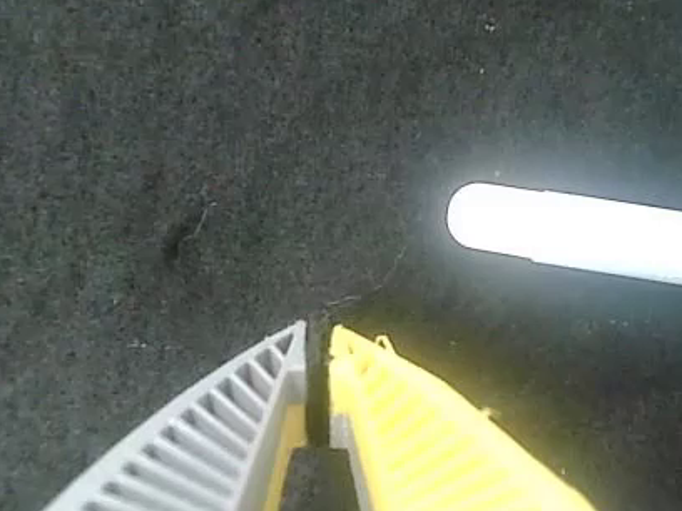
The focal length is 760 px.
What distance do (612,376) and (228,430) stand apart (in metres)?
0.073

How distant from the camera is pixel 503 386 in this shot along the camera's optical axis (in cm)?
14.1

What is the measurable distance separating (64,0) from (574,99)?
102 mm

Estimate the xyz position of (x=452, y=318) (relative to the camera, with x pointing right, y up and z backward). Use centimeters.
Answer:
(2.1, -1.2, -14.0)

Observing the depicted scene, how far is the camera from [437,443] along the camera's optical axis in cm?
10.2

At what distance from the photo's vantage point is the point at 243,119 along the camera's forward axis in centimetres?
14.7

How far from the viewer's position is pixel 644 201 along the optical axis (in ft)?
0.449

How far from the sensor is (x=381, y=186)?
0.466 ft

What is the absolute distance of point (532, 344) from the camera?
140 mm

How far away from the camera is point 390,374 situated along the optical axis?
119 millimetres

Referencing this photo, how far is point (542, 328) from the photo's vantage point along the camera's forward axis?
0.460ft

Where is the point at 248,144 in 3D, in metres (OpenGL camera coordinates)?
(-0.018, 0.021, -0.146)

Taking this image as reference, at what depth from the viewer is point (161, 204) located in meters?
0.150

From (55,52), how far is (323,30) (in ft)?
0.175

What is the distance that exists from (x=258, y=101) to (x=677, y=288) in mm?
86

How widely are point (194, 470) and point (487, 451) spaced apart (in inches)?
1.44

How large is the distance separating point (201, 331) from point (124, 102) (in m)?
0.047

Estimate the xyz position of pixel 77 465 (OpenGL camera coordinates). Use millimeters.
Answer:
(-50, -40, -152)
